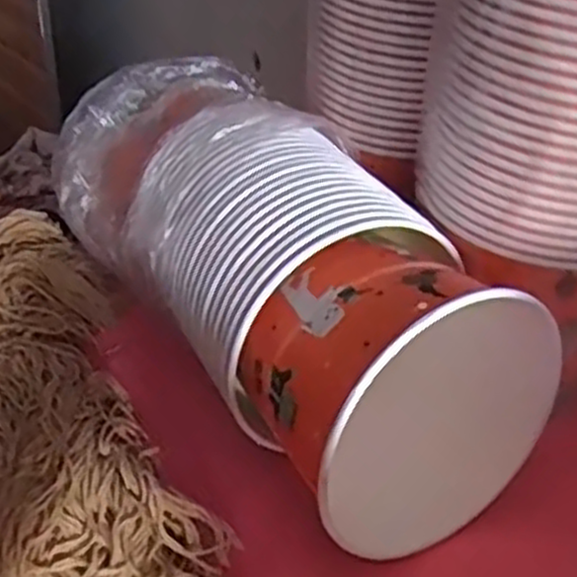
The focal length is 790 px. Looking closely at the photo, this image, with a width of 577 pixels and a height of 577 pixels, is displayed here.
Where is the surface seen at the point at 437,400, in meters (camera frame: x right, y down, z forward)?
(0.091, 0.069, 0.486)

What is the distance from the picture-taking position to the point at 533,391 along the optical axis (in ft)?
1.539

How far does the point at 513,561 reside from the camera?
47.0 centimetres

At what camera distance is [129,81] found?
634 millimetres

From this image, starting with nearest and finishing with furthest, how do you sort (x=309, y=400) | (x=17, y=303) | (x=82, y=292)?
(x=309, y=400) < (x=17, y=303) < (x=82, y=292)

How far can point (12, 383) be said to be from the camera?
48.4 centimetres

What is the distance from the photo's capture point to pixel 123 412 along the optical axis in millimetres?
497

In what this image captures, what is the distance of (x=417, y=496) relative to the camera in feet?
1.590

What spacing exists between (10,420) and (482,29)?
1.146 feet

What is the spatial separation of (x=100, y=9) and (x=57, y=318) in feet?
3.039

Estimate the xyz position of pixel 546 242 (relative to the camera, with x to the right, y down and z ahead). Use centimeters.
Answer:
(15.6, -2.8, 47.2)

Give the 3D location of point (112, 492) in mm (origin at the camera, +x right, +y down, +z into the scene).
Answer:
(-96, 111, 444)

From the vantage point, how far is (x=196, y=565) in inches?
17.05

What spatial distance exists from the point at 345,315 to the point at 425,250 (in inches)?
3.25

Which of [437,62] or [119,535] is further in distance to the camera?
[437,62]

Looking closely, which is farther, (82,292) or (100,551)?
(82,292)

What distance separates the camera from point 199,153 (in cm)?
52.7

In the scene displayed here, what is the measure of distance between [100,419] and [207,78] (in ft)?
0.997

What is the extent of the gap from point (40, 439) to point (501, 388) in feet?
0.890

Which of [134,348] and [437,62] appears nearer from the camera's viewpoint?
[437,62]

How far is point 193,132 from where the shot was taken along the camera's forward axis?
1.796 ft

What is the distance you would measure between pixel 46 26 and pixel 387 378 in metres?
1.195

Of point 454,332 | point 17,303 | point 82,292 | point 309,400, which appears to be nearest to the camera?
point 309,400
